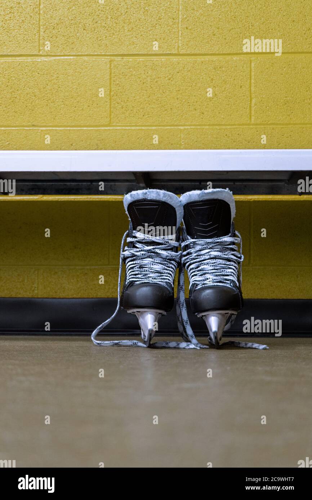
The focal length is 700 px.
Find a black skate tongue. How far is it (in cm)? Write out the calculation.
Pixel: (152, 218)
Edges: (127, 208), (178, 228)
Size in pixels = sqrt((178 - 127)^2 + (228 - 208)^2) = 55 px
Physical size: about 11.8 cm
Distance from the camera = focal length * physical size / size in pixels = 700 * 11.8 / 55 = 150.2 cm
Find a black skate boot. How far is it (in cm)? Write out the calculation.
Pixel: (212, 258)
Edges: (206, 190), (218, 346)
Size in pixels = sqrt((218 - 206)^2 + (346 - 190)^2) = 156 px
Physical size: about 33.0 cm
Distance from the camera = focal length * physical size / size in pixels = 700 * 33.0 / 156 = 148.1 cm
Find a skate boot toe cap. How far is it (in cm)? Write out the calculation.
Pixel: (215, 299)
Edges: (190, 300), (242, 298)
Size in pixels = sqrt((242 - 190)^2 + (300 - 298)^2) = 52 px
Physical size: about 10.2 cm
Distance from the camera = focal length * physical size / size in pixels = 700 * 10.2 / 52 = 137.3 cm
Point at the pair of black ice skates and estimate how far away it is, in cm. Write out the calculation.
Pixel: (180, 252)
Edges: (175, 346), (185, 193)
Size in pixels = sqrt((185 - 175)^2 + (346 - 193)^2) = 153 px
Physical size: about 32.5 cm
Distance from the camera = focal length * physical size / size in pixels = 700 * 32.5 / 153 = 148.7 cm
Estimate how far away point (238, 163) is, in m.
1.557
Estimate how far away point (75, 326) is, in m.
1.945
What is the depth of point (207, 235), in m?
1.483
